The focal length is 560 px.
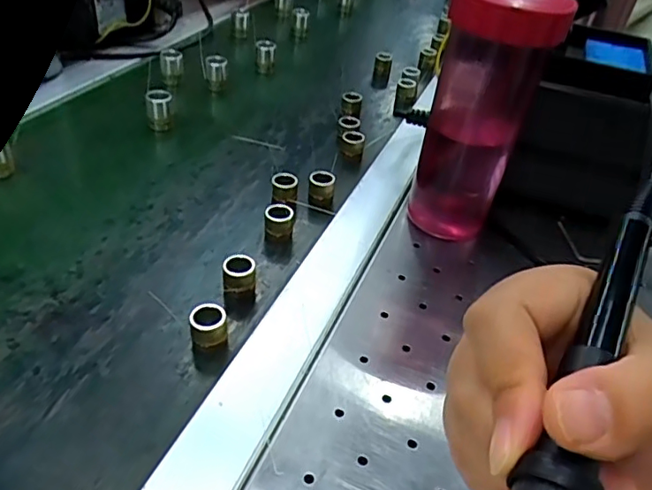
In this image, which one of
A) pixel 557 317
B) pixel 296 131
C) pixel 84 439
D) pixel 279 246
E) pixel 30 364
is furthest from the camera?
pixel 296 131

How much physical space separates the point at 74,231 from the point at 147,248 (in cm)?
5.3

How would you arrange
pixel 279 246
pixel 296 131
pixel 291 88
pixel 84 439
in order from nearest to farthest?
pixel 84 439, pixel 279 246, pixel 296 131, pixel 291 88

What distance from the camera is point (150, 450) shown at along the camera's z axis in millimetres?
265

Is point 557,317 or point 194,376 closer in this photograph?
point 557,317

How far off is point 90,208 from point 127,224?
1.28 inches

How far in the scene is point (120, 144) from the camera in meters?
0.500

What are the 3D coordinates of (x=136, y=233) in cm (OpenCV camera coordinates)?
(-13.4, -0.8, 39.5)

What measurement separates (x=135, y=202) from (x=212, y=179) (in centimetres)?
6.5

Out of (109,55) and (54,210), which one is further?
(109,55)

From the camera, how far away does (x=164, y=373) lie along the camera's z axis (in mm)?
302

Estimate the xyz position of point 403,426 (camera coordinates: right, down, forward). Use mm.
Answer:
(39, 92, 283)

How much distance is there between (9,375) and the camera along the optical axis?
0.960ft

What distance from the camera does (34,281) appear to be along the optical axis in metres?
0.348

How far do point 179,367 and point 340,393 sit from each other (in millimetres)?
89

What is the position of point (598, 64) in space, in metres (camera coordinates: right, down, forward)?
(0.204, -0.135, 0.417)

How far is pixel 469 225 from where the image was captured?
0.431 meters

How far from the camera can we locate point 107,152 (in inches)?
18.85

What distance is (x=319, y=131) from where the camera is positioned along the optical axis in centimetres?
55.6

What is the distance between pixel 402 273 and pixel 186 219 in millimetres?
164

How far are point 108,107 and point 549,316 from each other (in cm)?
53.2

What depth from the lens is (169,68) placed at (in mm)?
599

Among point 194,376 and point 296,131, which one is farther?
point 296,131
